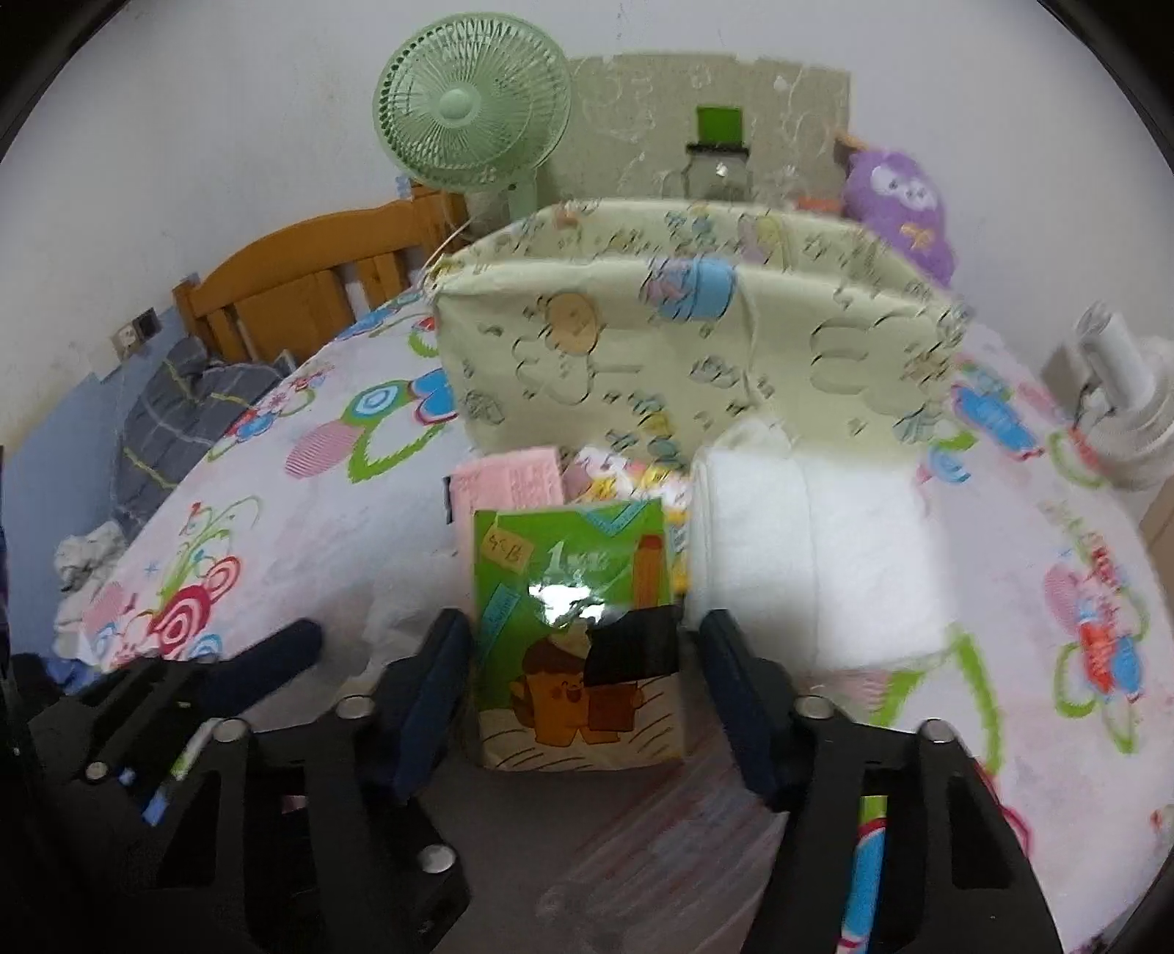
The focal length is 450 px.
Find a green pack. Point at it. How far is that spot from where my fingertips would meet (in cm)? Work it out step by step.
Where the fingertips would meet: pixel (587, 627), depth ≈ 12.9 cm
Green pack: pixel (556, 577), depth ≈ 11.0 cm
Forward = object depth − fingertip depth = 11.0 − 12.9 = -1.9 cm
Right of the fingertips ≈ -0.8 cm
Down from the fingertips ≈ -1.8 cm
Distance = √(forward² + right² + down²) = √((-1.9)² + (-0.8)² + (-1.8)²) = 2.7 cm
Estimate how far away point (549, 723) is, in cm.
10.0
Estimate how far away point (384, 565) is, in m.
0.177
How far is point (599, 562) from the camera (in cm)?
11.1
